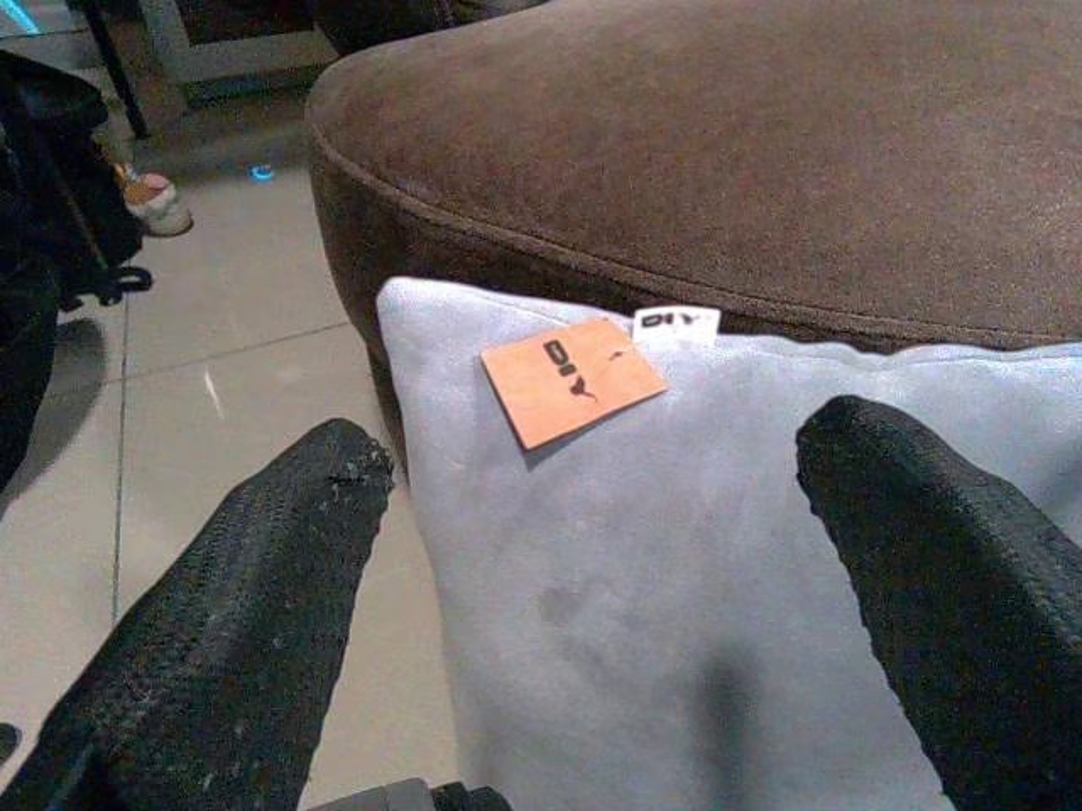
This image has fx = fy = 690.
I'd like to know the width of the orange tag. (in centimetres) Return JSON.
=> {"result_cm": 5.1}
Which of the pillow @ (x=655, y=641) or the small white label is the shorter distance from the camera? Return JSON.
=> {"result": "pillow"}
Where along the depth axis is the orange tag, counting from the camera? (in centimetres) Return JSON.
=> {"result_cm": 23.8}
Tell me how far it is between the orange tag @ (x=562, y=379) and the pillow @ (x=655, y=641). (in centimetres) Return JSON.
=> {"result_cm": 9.0}
